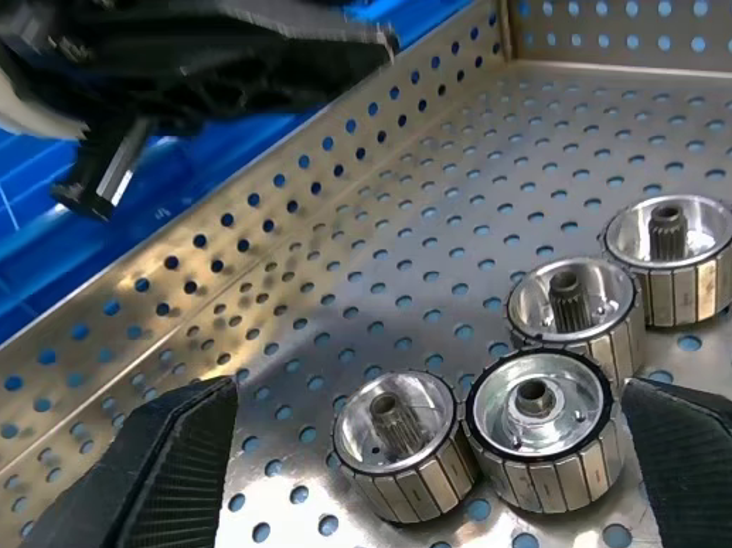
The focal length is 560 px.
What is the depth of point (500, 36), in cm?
29.9
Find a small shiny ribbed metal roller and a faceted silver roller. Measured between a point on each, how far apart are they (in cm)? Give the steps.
Small shiny ribbed metal roller: pixel (544, 431), depth ≈ 12.7 cm
Faceted silver roller: pixel (402, 449), depth ≈ 13.8 cm
Difference in the image plane ≈ 3.2 cm
Depth difference = 13.8 − 12.7 = 1.1 cm
Straight-line distance = √(difference in the image plane² + depth difference²) = √(3.2² + 1.1²) = 3.4 cm
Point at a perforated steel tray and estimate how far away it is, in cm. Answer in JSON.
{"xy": [364, 254], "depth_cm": 23.5}
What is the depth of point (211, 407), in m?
0.086
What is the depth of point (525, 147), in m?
0.248
